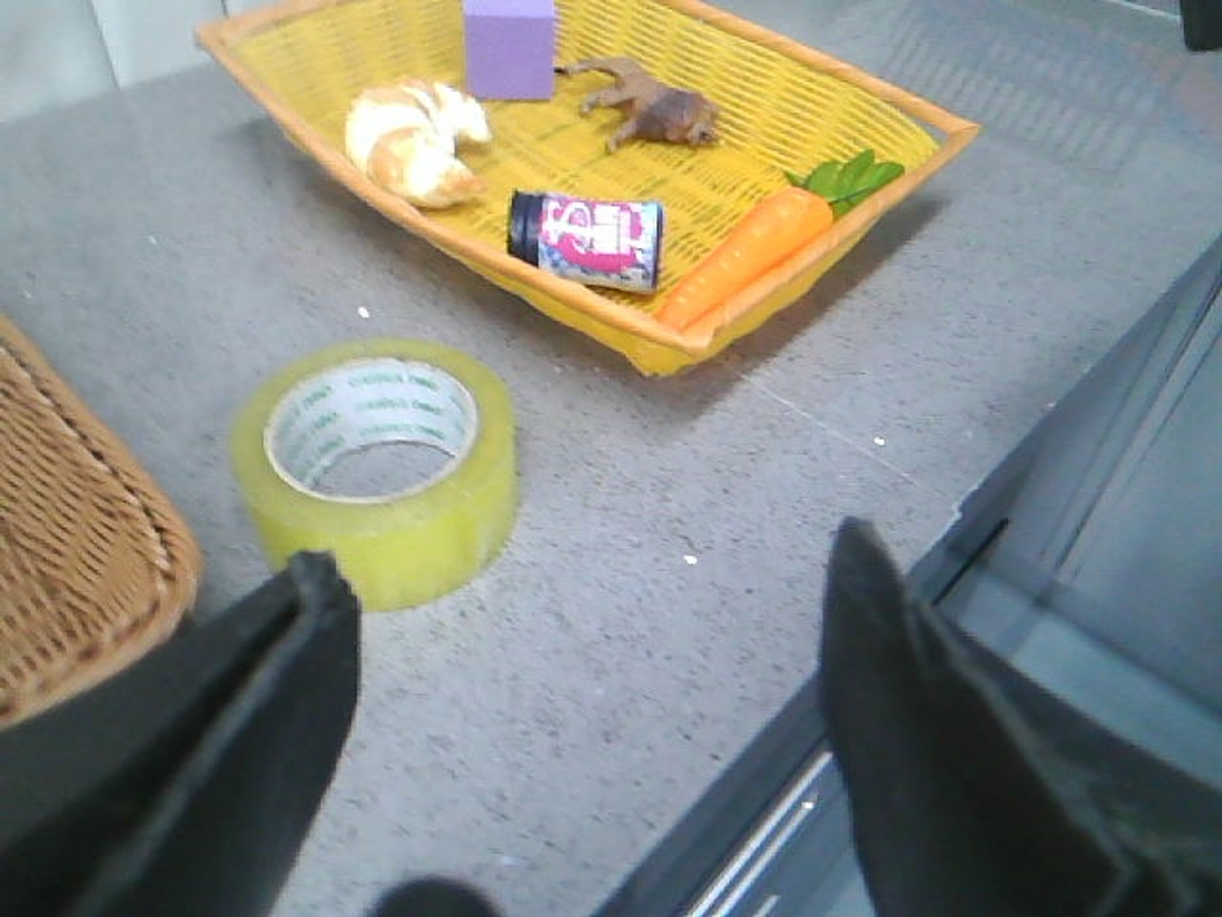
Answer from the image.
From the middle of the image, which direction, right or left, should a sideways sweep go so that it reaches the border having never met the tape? right
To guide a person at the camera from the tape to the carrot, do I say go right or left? right
